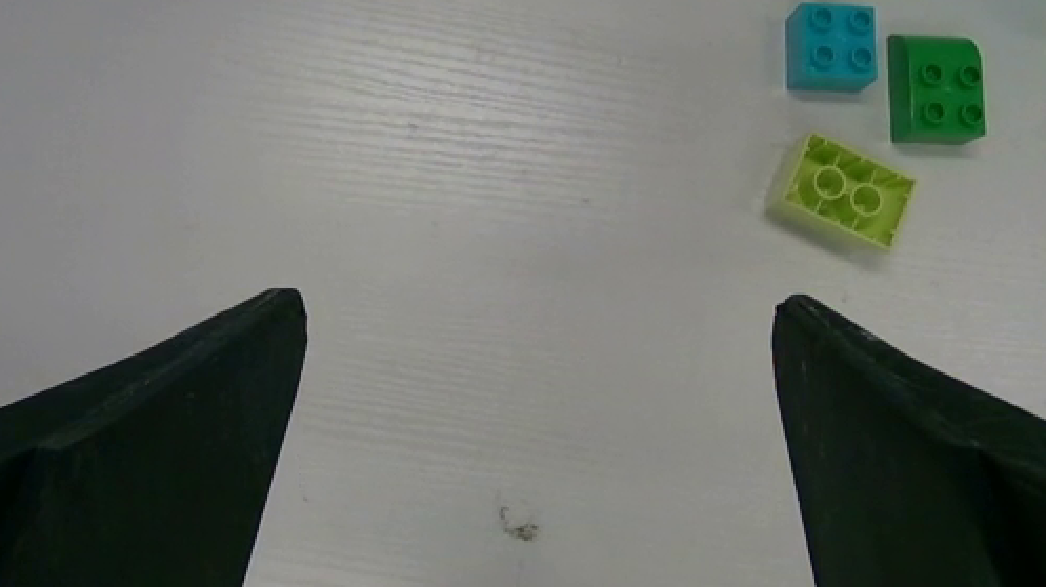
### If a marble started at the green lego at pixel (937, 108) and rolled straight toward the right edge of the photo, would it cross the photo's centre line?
no

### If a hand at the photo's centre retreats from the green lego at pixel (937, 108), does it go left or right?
left

